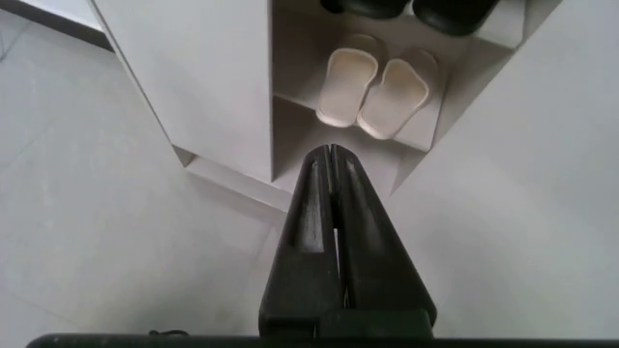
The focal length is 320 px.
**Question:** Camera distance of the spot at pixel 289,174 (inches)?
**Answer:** 28.1

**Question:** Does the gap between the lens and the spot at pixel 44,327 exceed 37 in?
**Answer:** no

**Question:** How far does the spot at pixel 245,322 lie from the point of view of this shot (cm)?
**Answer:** 67.2

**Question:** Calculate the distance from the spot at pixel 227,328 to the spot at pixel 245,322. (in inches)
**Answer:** 1.5

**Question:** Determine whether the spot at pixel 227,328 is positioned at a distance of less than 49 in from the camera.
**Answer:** yes

